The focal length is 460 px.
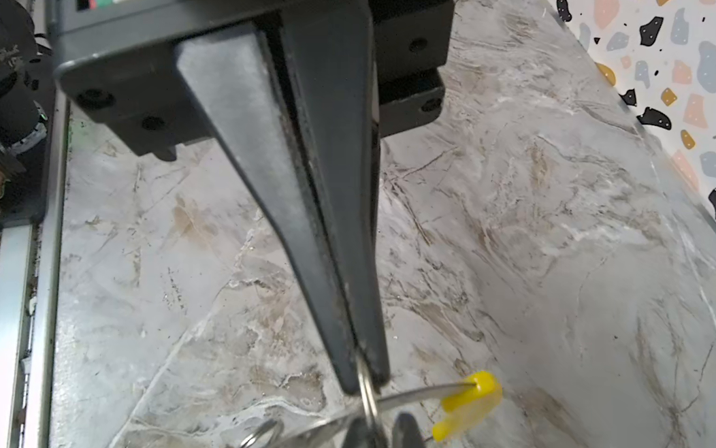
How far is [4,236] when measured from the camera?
415 millimetres

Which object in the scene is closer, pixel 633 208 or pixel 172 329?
pixel 172 329

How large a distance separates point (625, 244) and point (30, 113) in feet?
2.08

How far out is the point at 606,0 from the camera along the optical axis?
67.0 centimetres

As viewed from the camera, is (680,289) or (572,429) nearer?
(572,429)

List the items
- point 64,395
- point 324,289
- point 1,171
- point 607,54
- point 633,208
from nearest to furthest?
point 324,289, point 64,395, point 1,171, point 633,208, point 607,54

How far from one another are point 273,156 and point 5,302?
397 millimetres

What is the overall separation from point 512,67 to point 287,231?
0.64m

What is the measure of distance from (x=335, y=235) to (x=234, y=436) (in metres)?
0.32

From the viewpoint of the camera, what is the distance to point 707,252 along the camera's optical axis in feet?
1.74

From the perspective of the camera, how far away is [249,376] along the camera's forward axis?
1.273 feet

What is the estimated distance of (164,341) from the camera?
392mm

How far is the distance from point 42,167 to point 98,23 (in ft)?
1.34

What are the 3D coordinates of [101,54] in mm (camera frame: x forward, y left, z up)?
(103, 58, 36)

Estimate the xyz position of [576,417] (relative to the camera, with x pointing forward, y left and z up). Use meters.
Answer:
(0.412, -0.194, -0.159)

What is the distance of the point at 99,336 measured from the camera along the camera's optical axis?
1.270 ft

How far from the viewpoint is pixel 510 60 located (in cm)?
65.4

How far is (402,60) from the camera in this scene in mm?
142

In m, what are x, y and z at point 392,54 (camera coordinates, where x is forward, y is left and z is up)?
(0.139, -0.011, 0.050)

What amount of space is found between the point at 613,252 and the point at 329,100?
0.51 m

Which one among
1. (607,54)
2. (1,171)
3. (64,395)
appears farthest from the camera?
(607,54)

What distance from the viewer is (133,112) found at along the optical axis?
0.12 meters

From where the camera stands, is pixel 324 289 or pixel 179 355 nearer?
pixel 324 289
